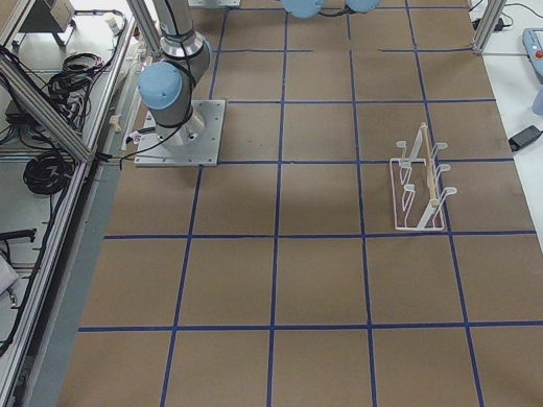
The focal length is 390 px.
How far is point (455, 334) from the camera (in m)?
0.932
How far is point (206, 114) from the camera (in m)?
1.245
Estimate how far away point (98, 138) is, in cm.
207.6
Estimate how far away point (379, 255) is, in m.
1.033
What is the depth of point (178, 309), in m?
0.966
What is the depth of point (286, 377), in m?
0.891
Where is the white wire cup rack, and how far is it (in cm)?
(419, 196), 111.3 cm
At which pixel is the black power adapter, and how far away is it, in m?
(527, 135), 1.291 m
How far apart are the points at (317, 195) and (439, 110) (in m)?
0.509
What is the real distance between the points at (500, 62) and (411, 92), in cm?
45.6
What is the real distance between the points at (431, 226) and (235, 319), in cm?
57.3
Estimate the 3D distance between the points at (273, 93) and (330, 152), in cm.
31.1
